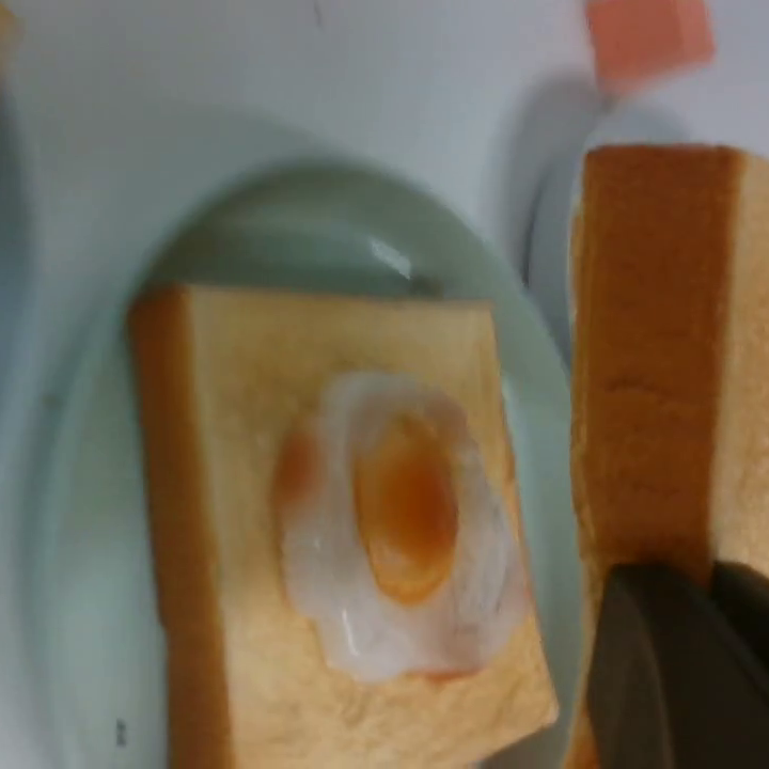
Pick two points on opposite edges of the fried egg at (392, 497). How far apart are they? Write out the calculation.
Real span ~ 6.7 cm
Edge pixels: (374, 373), (419, 673)
Span in pixels = sqrt((419 - 374)**2 + (673 - 373)**2) = 303 px
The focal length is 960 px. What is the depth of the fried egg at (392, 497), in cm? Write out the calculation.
Distance = focal length * real span / span in pixels = 960 * 6.7 / 303 = 21.2 cm
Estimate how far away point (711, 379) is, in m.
0.10
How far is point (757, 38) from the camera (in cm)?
50.9
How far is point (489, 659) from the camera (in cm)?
23.0
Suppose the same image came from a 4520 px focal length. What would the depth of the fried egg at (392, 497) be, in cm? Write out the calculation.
Distance = focal length * real span / span in pixels = 4520 * 6.7 / 303 = 99.9 cm
